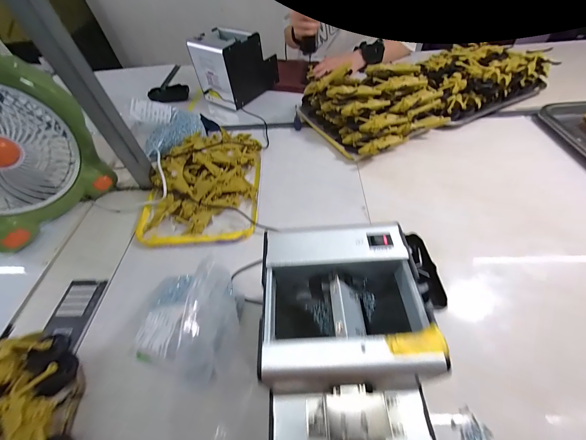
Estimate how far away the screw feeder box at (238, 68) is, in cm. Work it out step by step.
Endpoints: (194, 68), (278, 68)
Actual span ~ 22.3 cm
Apparent span = 278 - 194 = 84 px
Focal length ~ 250 px
Depth = focal length * actual span / apparent span = 250 * 22.3 / 84 = 66.4 cm
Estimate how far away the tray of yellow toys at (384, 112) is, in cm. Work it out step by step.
Endpoints: (299, 111), (443, 93)
Actual span ~ 32.1 cm
Apparent span = sqrt((443 - 299)**2 + (111 - 93)**2) = 145 px
Depth = focal length * actual span / apparent span = 250 * 32.1 / 145 = 55.3 cm
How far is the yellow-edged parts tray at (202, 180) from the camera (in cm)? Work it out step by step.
Endpoints: (138, 219), (257, 218)
Actual span ~ 22.3 cm
Apparent span = sqrt((257 - 138)**2 + (219 - 218)**2) = 119 px
Depth = focal length * actual span / apparent span = 250 * 22.3 / 119 = 46.8 cm
